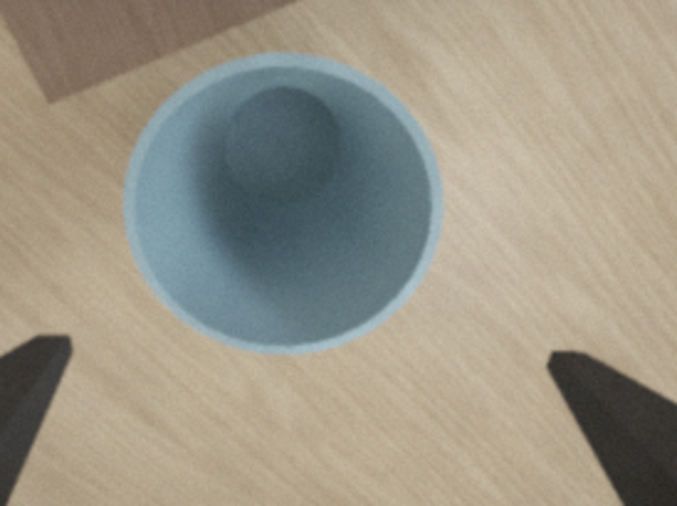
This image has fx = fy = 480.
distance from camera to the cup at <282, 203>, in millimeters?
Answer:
222
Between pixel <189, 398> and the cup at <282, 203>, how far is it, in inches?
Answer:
5.1
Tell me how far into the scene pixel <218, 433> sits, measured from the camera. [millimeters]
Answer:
280
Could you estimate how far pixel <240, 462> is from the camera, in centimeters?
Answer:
29.1
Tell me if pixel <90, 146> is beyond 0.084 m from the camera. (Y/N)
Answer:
Y
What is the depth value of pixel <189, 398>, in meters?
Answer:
0.268
